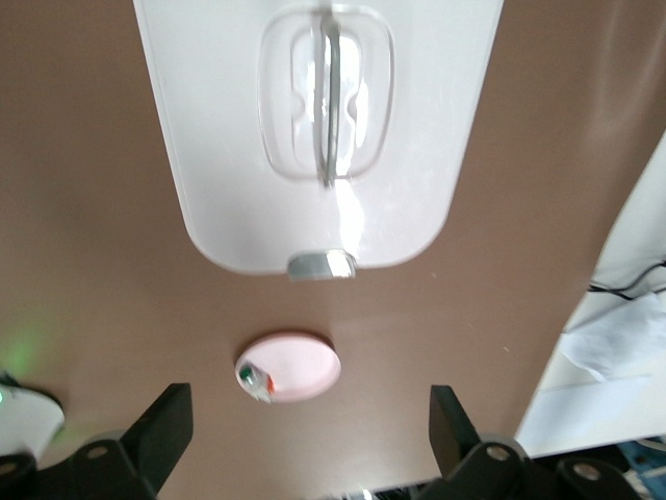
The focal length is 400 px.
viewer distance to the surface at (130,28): 37.0 centimeters
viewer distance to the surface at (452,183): 35.1 centimeters
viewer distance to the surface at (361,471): 107.3 centimeters
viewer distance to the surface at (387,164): 33.0 centimeters
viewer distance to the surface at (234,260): 37.2 centimeters
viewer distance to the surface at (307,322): 66.1 centimeters
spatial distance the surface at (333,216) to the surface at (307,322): 34.3 centimeters
